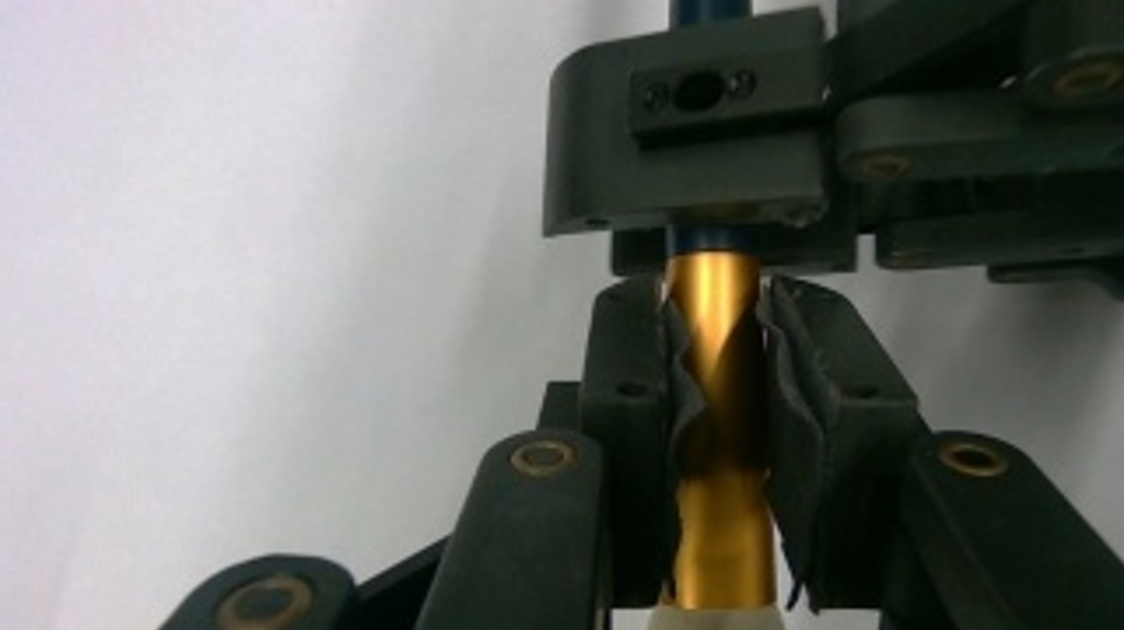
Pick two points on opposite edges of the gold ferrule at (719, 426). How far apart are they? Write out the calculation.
True span ≈ 4.4 cm
Edge pixels: (714, 253), (726, 606)
Apparent span = √((726 - 714)² + (606 - 253)²) = 353 px
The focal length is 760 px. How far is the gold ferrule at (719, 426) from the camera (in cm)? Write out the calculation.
Depth = focal length × true span / apparent span = 760 × 4.4 / 353 = 9.5 cm
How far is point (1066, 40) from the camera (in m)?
0.070
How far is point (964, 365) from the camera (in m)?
0.169
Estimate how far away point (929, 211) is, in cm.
11.9
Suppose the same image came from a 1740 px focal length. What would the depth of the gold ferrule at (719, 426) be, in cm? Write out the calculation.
Depth = focal length × true span / apparent span = 1740 × 4.4 / 353 = 21.7 cm
